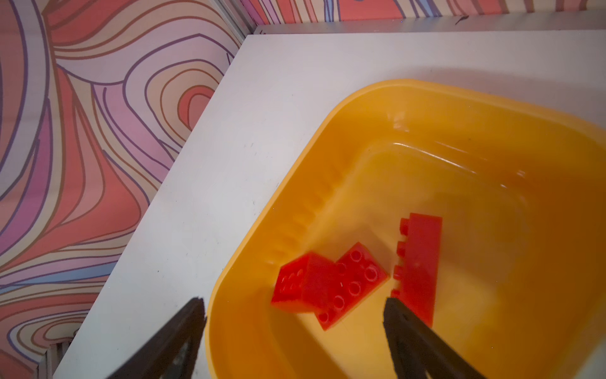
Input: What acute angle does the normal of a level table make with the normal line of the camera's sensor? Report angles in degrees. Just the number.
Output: 34
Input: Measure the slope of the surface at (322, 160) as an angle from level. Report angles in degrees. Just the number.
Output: 84
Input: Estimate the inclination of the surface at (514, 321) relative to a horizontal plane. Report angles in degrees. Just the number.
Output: 38
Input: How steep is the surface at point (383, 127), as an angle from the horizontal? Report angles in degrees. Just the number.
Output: 82
